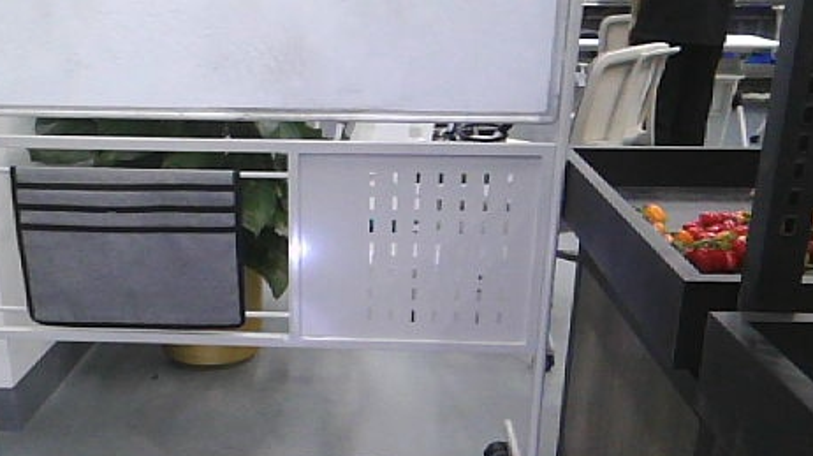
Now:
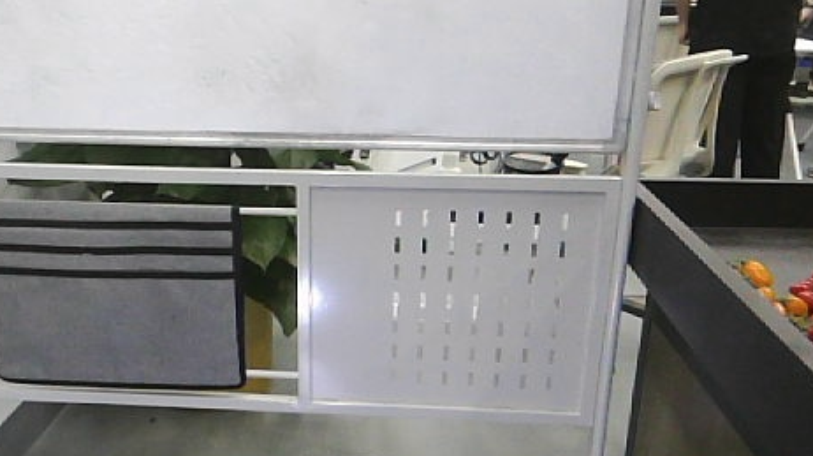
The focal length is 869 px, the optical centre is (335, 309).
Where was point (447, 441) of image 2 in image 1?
[419, 391]
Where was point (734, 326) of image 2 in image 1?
[631, 250]
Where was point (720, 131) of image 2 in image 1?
[658, 115]
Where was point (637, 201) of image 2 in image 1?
[568, 163]
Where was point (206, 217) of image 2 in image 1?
[211, 180]
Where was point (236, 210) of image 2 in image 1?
[237, 174]
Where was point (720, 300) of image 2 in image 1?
[622, 232]
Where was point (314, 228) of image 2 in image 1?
[302, 189]
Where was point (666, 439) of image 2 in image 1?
[592, 358]
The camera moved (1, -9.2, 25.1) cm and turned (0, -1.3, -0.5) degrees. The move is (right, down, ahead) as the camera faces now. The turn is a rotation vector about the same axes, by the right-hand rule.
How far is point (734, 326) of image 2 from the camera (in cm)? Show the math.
In image 1: (631, 250)
Lens distortion: small
Corrected for the turn = (631, 250) rotated by (0, 1.3, 0.5) degrees = (654, 252)
Parallax in x = 654 - 734 = -80 px
Pixels from centre = 654 - 335 = 319 px
Depth = (focal length * move right - pixels from centre * move ahead) / parallax = (869 * 1 - 319 * 25.1) / (-80) = (869 - 8006.9) / (-80) = -7137.9 / (-80) = 89.2 cm
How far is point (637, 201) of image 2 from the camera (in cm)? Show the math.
In image 1: (568, 163)
Lens distortion: small
Corrected for the turn = (568, 163) rotated by (0, 1.3, 0.5) degrees = (591, 164)
Parallax in x = 591 - 637 = -46 px
Pixels from centre = 591 - 335 = 256 px
Depth = (focal length * move right - pixels from centre * move ahead) / parallax = (869 * 1 - 256 * 25.1) / (-46) = (869 - 6425.6) / (-46) = -5556.6 / (-46) = 120.8 cm
